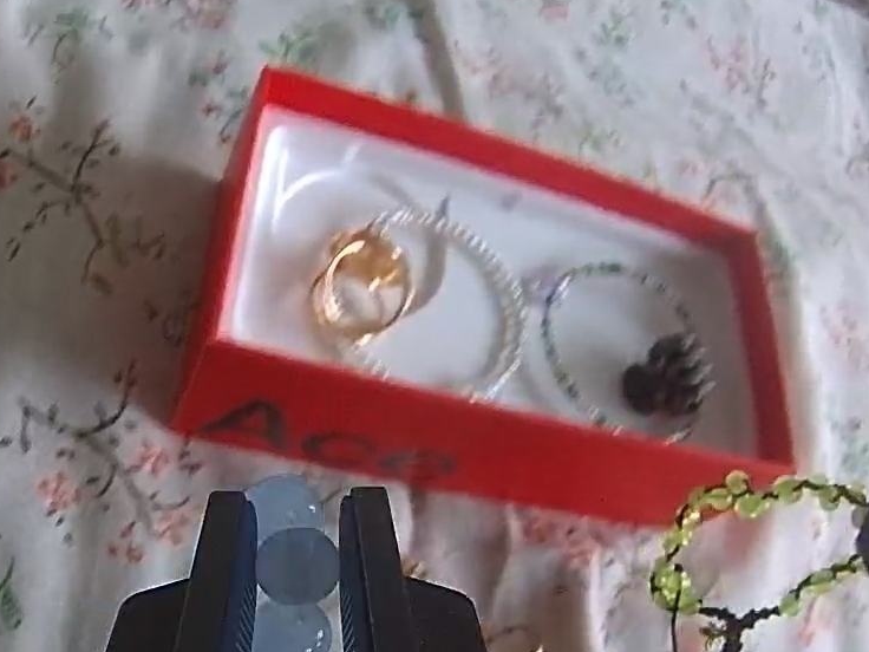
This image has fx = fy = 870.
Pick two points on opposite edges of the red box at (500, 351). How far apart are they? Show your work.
Physical size ≈ 10.8 cm
Edges: (468, 493), (547, 153)
Size in pixels = √((547 − 468)² + (493 − 153)²) = 349 px
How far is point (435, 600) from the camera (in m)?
0.096
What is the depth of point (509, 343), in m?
0.249
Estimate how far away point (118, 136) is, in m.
0.282
